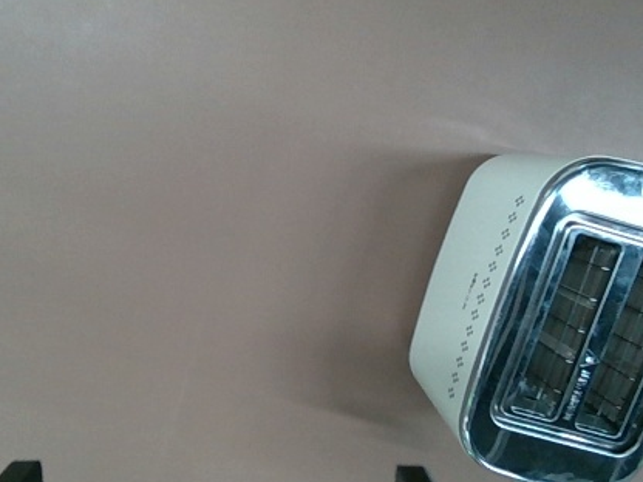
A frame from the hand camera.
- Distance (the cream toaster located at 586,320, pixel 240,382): 33 cm.
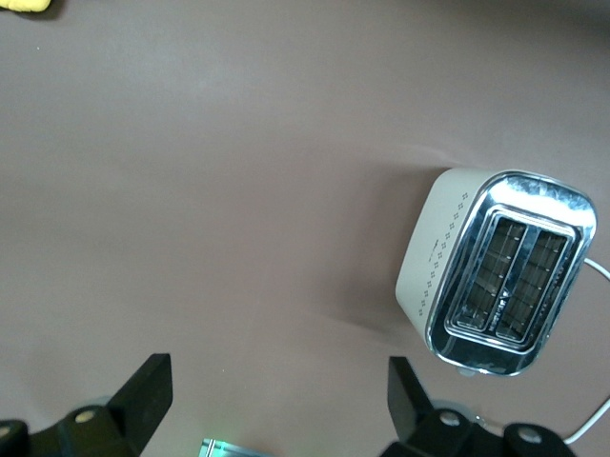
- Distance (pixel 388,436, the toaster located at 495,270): 40 cm.
